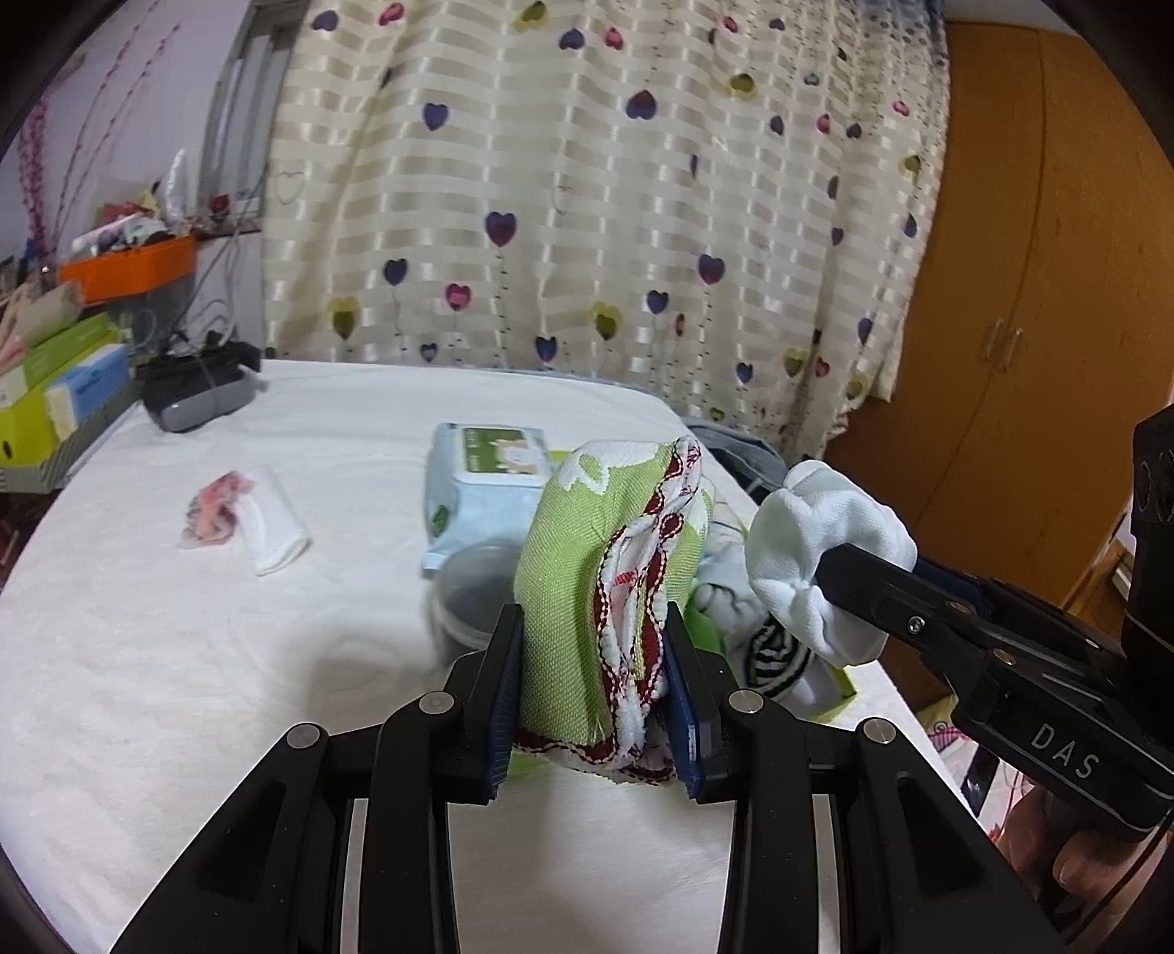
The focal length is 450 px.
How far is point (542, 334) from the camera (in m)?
0.739
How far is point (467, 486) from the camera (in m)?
0.272
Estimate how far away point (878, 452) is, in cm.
91.9
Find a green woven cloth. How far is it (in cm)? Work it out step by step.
Pixel: (621, 521)
Edge pixels: (515, 586), (667, 609)
Size in the image = √((667 − 515)² + (609 − 586)²) = 154 px
Real size ≈ 3.9 cm
Distance = focal length × real size / size in the image = 450 × 3.9 / 154 = 11.4 cm
